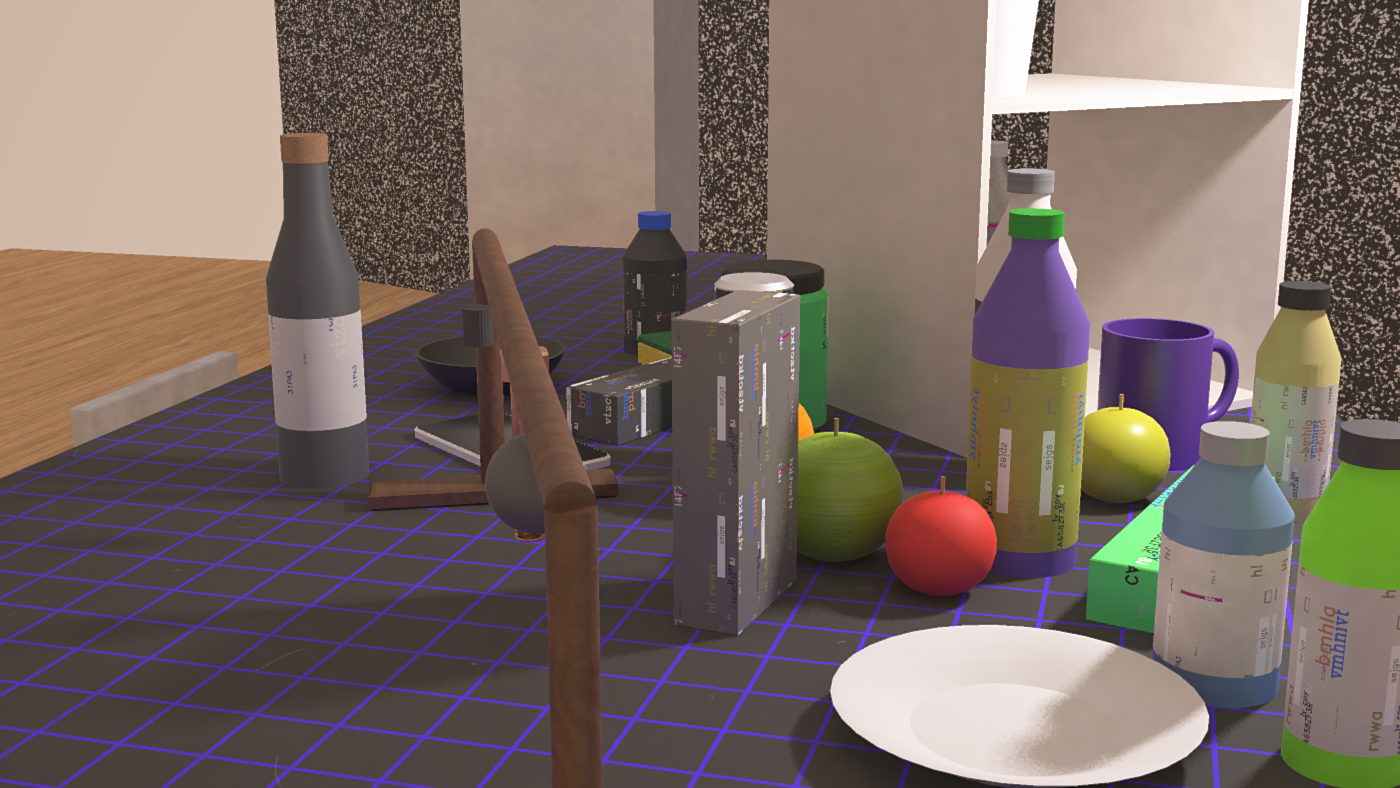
The z-distance from the camera to the plate @ 1019,705 is 0.732 metres.
The cap @ 477,326 is at a depth of 0.935 metres.
In camera coordinates, the spot at pixel 151,474 has a depth of 1.097 metres.
In camera coordinates, the spot at pixel 1176,467 has a depth of 1.100 metres.
